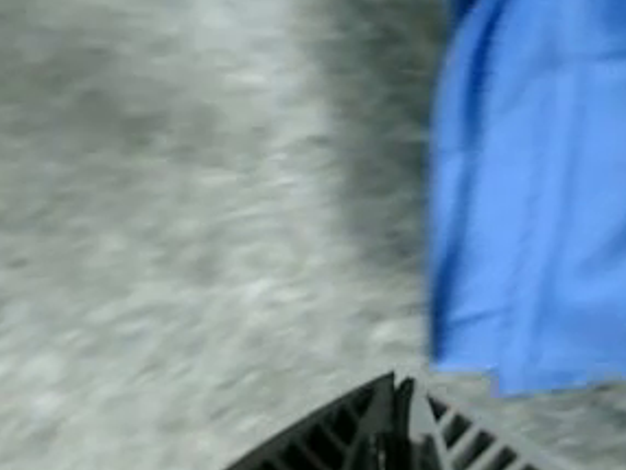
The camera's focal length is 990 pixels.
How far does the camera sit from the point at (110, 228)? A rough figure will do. about 18 cm
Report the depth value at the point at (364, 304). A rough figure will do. about 18 cm
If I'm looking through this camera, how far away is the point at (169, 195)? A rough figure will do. about 18 cm
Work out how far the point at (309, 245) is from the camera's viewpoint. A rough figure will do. about 18 cm
